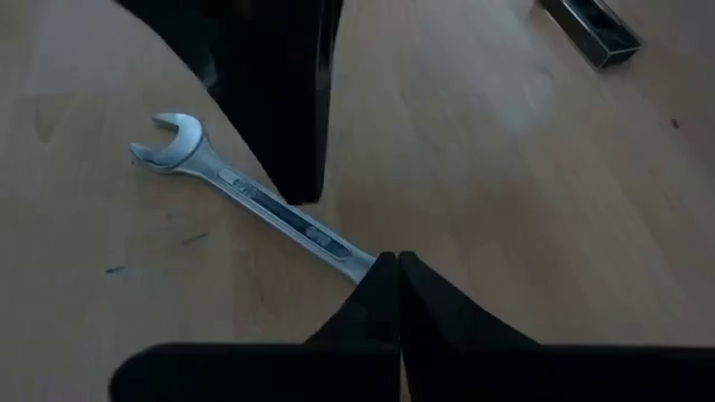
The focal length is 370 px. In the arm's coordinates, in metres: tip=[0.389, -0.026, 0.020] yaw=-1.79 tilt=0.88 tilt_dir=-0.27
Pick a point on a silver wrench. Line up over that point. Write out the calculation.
Silver wrench: pixel (251, 200)
Where the gripper would land: (384, 290)
Offset right in the image ≈ -0.052 m
Offset up in the image ≈ 0.034 m
Image right, in the arm's axes = (cos(yaw), sin(yaw)) = (cos(-1.79), sin(-1.79)) = (-0.217, -0.976)
Image up, in the arm's axes = (-sin(yaw), cos(yaw)) = (0.976, -0.217)
Move = offset right · image right + offset up · image up = -0.052 · (-0.217, -0.976) + 0.034 · (0.976, -0.217) = (0.044, 0.043) m
Target = tip + move = (0.389, -0.026) + (0.044, 0.043) = (0.433, 0.017) m
Length of the move = √(0.044² + 0.043²) = 0.062 m
Lined up to begin with (within 0.02 m)? 0.062 ≥ 0.02, so no
